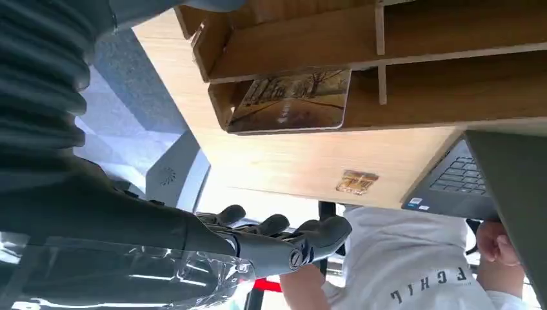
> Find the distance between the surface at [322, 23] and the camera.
173 millimetres
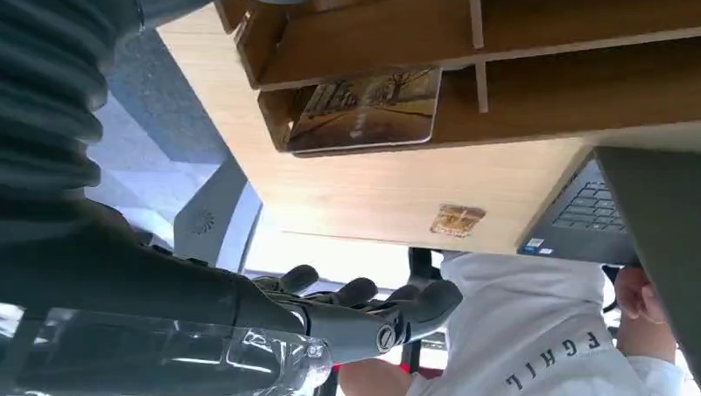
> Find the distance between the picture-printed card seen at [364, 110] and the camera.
145 millimetres
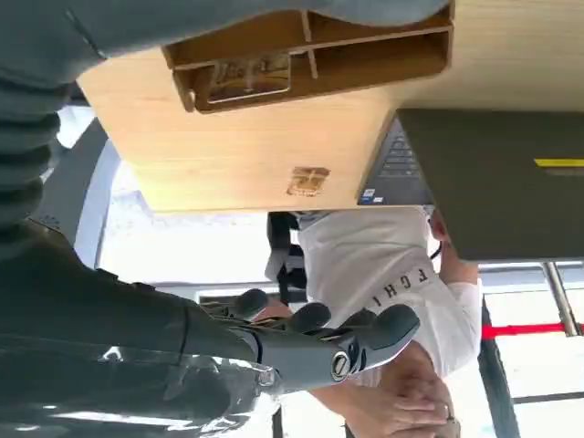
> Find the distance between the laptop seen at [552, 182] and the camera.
430 millimetres
